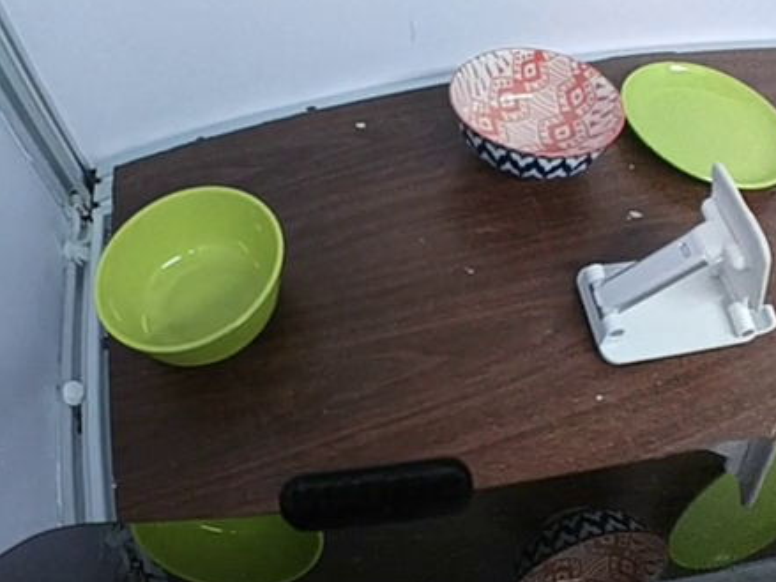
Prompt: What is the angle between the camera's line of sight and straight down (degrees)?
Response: 34

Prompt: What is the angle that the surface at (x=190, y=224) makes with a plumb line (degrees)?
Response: 28

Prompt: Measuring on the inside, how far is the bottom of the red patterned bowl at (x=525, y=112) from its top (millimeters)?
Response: 46

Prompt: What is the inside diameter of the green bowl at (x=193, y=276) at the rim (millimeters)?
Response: 106

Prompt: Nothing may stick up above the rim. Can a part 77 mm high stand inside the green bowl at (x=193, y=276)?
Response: Nope.

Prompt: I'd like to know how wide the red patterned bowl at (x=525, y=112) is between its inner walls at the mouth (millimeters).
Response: 111

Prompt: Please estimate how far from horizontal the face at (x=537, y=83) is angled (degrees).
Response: 69

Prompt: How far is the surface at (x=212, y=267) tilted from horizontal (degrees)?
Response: 13

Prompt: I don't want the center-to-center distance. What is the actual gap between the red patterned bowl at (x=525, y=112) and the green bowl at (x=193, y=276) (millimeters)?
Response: 125

